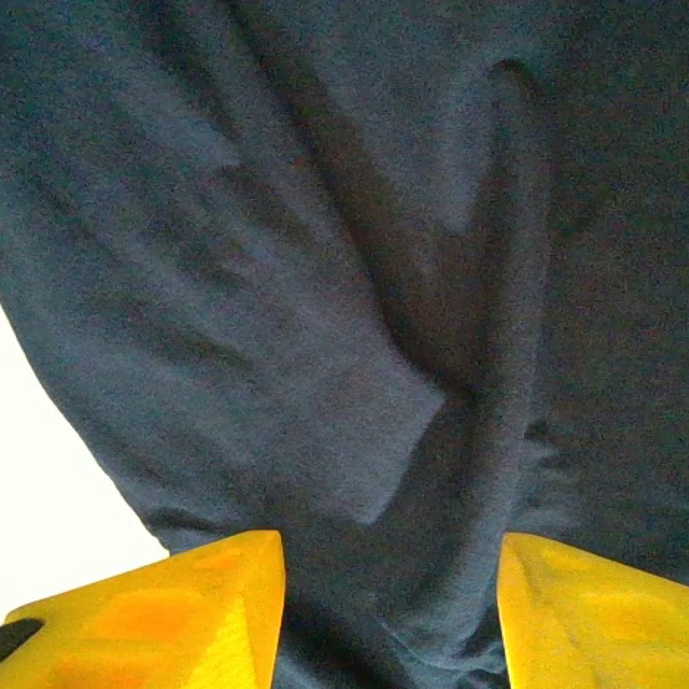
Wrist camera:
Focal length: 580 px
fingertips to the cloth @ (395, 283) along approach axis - 113 mm.
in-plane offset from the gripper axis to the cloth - 1 mm right, 7 mm up.
